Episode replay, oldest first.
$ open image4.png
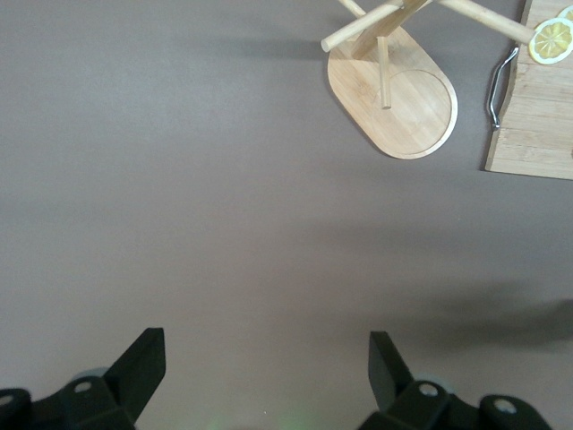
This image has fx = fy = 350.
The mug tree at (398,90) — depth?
503 mm
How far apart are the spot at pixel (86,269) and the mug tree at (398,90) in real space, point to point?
574 mm
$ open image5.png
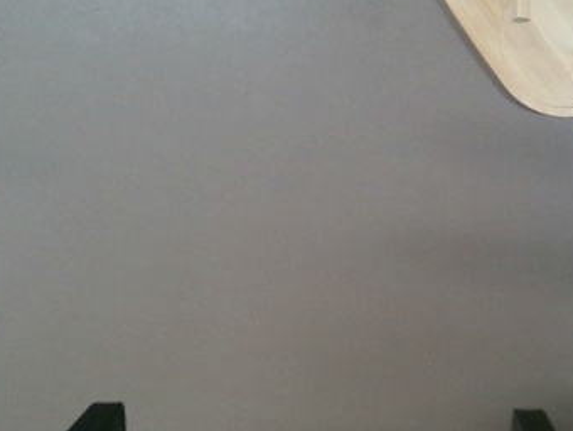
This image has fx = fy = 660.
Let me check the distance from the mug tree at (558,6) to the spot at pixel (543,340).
297 mm
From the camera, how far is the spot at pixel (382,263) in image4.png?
581 mm
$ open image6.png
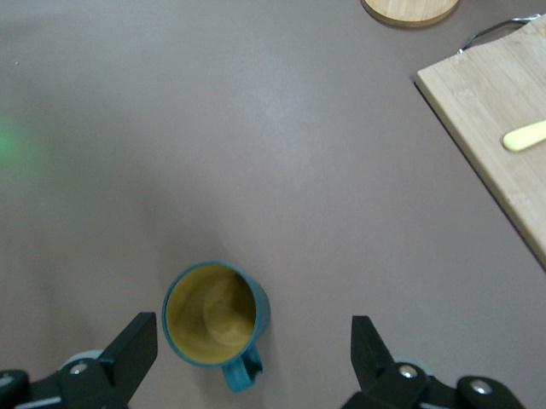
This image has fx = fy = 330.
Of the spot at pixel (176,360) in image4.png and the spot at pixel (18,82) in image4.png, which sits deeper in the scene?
the spot at pixel (176,360) in image4.png
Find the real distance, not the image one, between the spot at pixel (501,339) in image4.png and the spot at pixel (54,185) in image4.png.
804 mm
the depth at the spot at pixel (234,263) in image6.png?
371 mm
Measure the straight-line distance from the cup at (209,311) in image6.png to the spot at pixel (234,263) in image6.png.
57 mm
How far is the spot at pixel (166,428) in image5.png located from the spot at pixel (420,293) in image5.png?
278 mm
